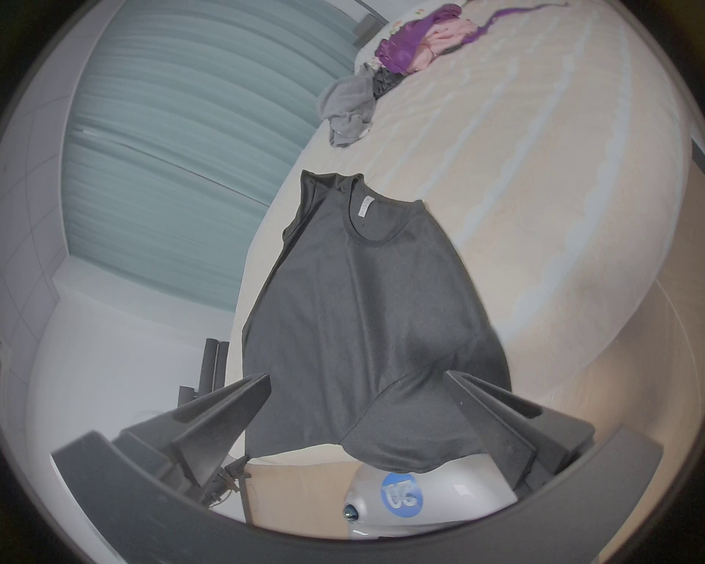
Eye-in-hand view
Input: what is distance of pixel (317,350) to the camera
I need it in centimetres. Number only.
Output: 24.4
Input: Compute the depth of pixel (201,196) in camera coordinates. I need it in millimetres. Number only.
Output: 1307
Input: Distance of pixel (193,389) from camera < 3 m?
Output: Yes
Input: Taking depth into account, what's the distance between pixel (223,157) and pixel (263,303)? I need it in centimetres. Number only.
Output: 146.3
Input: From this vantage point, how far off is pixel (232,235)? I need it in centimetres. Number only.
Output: 165.8
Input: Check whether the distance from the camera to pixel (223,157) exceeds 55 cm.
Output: Yes
